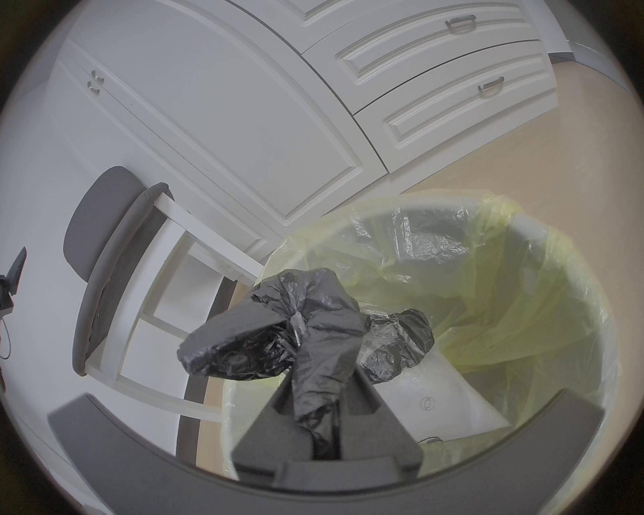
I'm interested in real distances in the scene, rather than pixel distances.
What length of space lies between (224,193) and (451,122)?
0.670 metres

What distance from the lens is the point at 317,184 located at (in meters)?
0.466

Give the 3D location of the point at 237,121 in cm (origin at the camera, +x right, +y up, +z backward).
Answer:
(-20.6, 33.4, -33.1)

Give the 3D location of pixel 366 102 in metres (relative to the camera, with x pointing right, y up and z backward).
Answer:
(0.101, 0.354, -0.307)

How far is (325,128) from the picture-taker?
1.172 ft

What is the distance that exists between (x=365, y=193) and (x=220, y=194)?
17.42 inches

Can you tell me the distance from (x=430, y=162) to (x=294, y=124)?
14.98 inches

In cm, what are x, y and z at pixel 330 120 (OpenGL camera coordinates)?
(2.0, 32.2, -34.3)

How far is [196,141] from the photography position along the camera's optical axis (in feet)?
1.152

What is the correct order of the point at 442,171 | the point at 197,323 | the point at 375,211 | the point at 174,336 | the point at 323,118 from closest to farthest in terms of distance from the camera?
the point at 375,211, the point at 323,118, the point at 442,171, the point at 174,336, the point at 197,323

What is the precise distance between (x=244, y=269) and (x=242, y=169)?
0.303m

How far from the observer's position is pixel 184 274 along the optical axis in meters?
0.777

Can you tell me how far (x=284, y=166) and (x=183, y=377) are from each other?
0.953 metres

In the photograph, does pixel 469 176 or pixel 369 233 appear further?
pixel 469 176

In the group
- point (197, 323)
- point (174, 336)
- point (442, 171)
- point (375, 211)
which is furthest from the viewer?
point (197, 323)

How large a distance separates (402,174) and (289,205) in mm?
345

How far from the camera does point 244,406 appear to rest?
0.344 feet

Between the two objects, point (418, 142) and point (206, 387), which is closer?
point (418, 142)

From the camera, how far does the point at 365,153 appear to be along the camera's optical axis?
1.307ft

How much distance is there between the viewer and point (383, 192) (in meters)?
0.485

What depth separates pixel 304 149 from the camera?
1.295ft

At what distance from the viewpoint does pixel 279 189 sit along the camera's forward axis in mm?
475

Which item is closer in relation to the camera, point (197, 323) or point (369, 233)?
point (369, 233)
